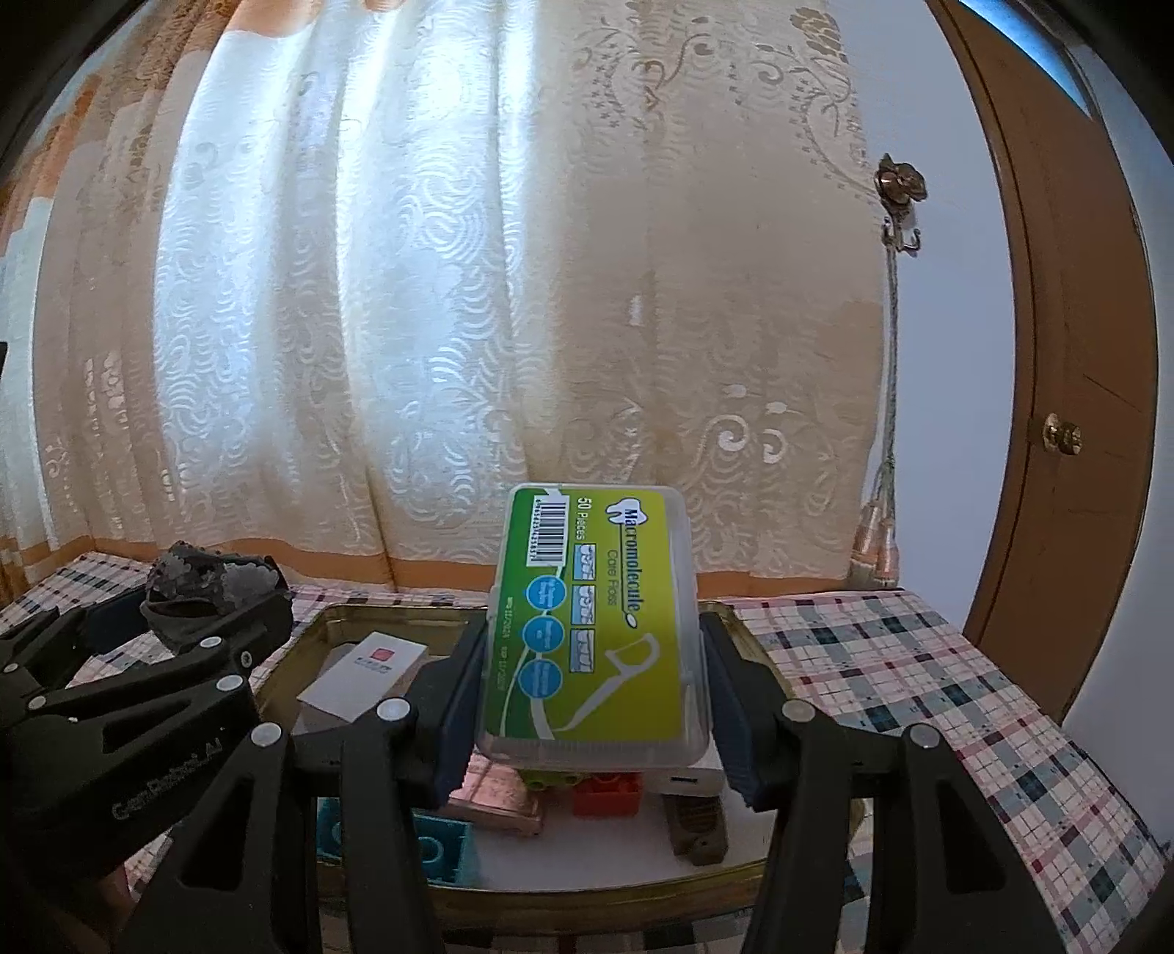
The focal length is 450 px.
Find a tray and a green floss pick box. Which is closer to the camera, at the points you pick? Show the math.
Tray: pixel (279, 697), depth ~ 19.7 cm
Green floss pick box: pixel (593, 660), depth ~ 9.6 cm
Compare the depths: 9.6 < 19.7
Answer: green floss pick box
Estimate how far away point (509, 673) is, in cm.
9.4
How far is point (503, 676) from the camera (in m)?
0.094
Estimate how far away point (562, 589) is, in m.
0.107
